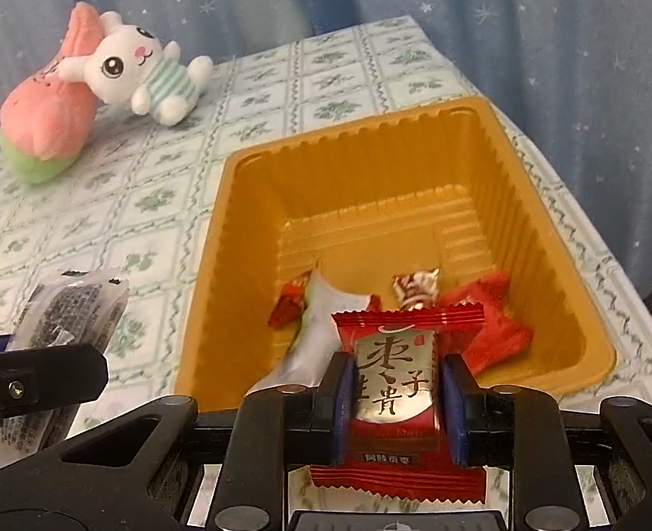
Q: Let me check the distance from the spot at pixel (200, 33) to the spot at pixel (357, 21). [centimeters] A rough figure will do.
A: 29 cm
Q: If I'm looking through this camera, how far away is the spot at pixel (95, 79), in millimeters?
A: 599 mm
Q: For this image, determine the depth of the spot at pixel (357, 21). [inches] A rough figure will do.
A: 33 in
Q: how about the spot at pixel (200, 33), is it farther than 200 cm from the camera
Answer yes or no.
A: No
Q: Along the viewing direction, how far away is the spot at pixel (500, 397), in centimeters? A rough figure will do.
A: 10 cm
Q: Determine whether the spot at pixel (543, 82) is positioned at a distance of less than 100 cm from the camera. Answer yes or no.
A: Yes
